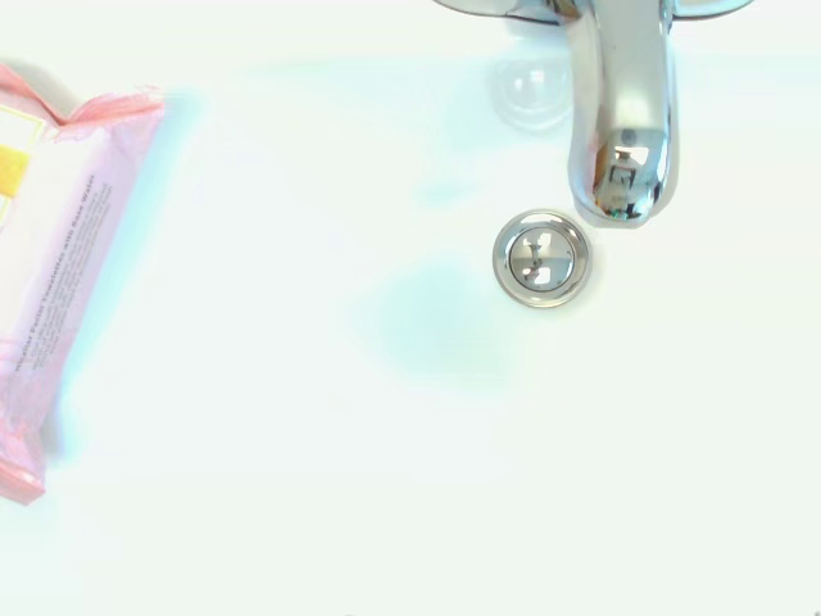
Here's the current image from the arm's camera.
Edge to edge, how wide is the round chrome drain @ 540,250 (inches)? Round it. Write numbers in words.
Two inches
